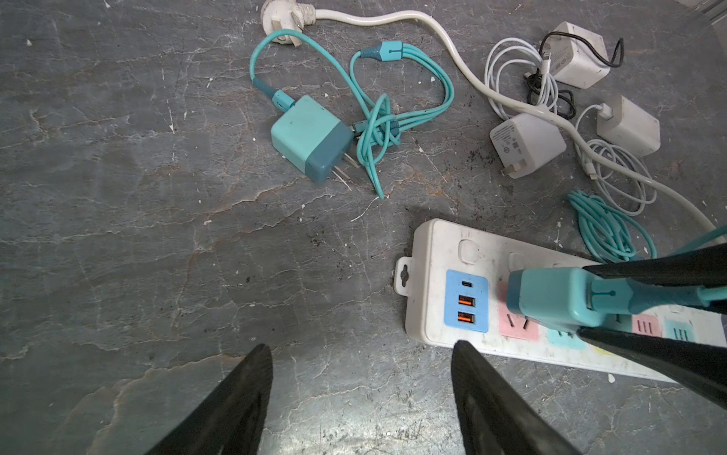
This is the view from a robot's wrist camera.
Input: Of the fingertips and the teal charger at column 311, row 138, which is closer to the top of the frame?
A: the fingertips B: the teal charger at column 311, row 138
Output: B
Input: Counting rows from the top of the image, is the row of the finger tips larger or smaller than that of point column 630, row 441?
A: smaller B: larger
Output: A
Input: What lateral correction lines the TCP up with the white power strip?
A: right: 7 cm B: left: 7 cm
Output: A
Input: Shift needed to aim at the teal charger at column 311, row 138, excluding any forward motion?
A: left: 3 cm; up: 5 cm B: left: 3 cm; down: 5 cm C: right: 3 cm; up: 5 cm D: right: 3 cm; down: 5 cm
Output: A
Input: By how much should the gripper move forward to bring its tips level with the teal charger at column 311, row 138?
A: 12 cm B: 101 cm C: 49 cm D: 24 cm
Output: A
